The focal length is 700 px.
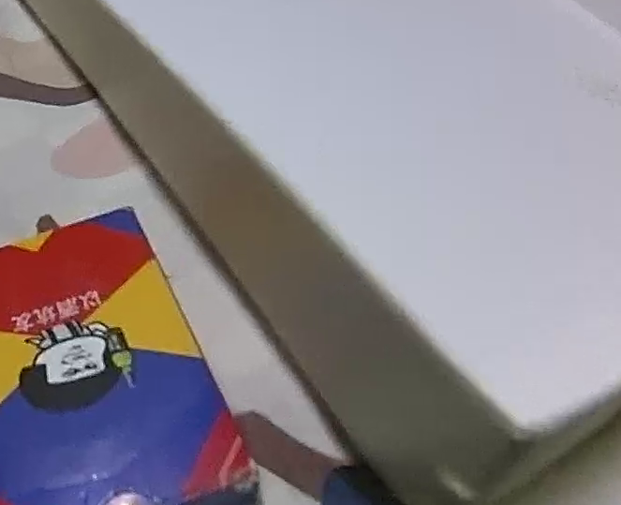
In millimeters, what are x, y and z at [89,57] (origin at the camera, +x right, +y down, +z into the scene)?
(-72, -67, 221)

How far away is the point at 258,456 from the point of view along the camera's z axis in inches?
6.22

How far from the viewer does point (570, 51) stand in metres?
0.302

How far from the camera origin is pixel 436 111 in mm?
251

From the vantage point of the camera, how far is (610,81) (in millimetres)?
290

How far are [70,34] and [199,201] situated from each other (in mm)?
98

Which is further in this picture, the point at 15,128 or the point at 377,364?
the point at 15,128

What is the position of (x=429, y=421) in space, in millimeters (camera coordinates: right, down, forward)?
(22, 30, 123)

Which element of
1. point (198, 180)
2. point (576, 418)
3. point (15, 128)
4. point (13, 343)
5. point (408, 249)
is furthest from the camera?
point (15, 128)

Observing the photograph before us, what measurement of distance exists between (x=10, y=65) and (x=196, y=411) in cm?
17.8

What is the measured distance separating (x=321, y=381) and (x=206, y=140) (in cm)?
6.2

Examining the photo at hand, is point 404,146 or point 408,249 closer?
point 408,249

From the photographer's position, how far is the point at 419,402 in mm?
124

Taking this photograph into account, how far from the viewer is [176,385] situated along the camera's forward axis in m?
0.155

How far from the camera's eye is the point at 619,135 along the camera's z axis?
0.262 m

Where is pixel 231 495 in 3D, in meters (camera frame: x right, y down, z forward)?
(-0.016, 0.052, 0.143)

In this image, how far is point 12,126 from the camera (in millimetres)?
231

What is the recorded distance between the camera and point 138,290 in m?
0.172

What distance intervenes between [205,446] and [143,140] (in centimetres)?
10.0

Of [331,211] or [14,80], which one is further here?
[14,80]

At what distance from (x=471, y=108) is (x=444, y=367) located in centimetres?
16.4

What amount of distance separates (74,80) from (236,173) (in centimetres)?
12.6

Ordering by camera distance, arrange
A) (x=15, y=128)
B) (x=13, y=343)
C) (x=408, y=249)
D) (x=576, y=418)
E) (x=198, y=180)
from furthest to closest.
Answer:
(x=15, y=128), (x=408, y=249), (x=198, y=180), (x=13, y=343), (x=576, y=418)
